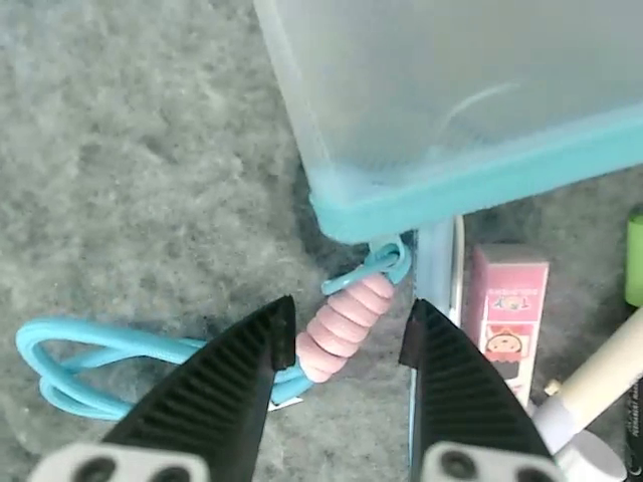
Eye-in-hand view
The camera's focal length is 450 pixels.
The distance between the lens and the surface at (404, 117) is 4.7 inches.
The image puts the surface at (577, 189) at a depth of 4.9 inches.
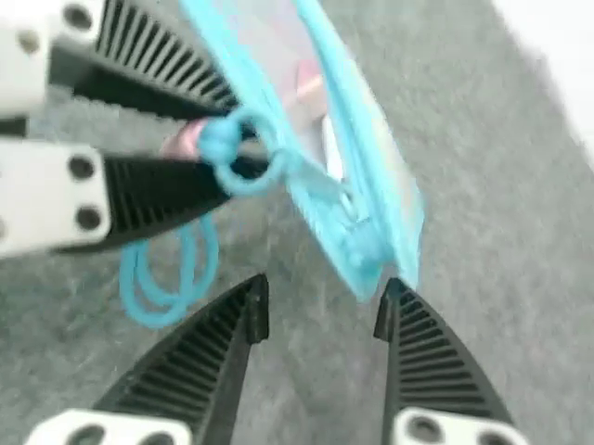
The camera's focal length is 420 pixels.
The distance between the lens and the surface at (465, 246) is 12.0 inches.
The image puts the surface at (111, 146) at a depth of 9.7 inches.
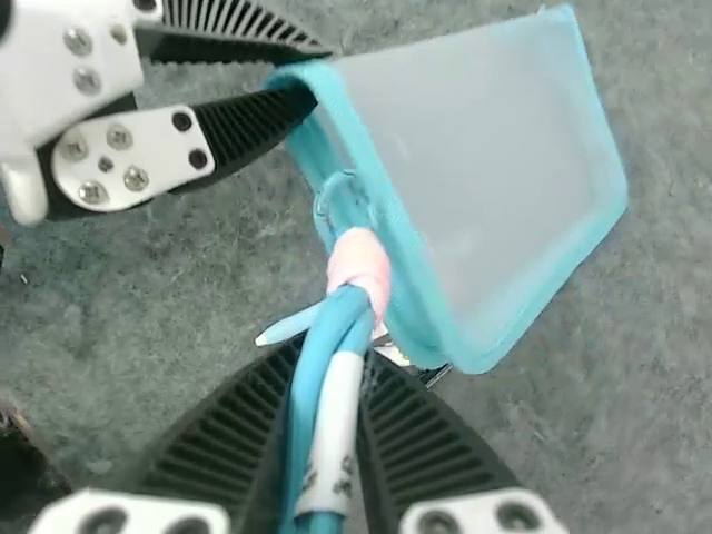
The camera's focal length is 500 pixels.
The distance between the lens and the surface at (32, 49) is 4.2 inches.
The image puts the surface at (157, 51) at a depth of 5.7 inches.
